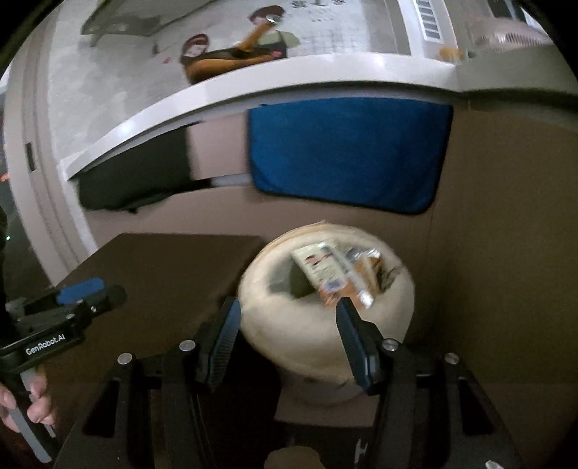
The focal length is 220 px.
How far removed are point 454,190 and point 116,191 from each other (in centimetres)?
86.0

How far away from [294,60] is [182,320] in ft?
1.472

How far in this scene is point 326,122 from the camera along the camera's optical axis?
33.8 cm

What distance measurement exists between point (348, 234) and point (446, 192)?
0.215m

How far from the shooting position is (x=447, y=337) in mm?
354

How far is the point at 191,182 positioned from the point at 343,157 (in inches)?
13.42

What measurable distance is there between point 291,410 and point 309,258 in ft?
1.077

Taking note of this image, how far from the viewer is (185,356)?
6.9 centimetres

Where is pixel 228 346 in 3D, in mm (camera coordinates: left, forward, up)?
(26, 90, -46)

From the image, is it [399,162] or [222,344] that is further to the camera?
[399,162]

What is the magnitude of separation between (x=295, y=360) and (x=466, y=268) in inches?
13.39

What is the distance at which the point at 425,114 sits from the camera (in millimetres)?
279

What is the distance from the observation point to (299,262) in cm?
37.5

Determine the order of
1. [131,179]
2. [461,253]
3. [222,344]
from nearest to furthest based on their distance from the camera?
[222,344] → [461,253] → [131,179]

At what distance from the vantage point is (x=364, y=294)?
296 millimetres

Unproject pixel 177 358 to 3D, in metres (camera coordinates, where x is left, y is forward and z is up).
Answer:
(0.040, 0.067, -0.042)

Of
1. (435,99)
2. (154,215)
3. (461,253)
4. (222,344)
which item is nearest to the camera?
(222,344)

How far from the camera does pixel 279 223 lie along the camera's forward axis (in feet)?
1.562

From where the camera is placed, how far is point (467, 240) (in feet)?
1.005

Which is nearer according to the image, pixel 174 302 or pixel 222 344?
pixel 222 344

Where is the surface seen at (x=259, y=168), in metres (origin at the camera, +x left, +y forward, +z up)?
(0.053, 0.409, 0.145)

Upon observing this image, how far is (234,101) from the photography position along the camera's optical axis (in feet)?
1.183

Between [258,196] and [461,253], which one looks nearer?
[461,253]
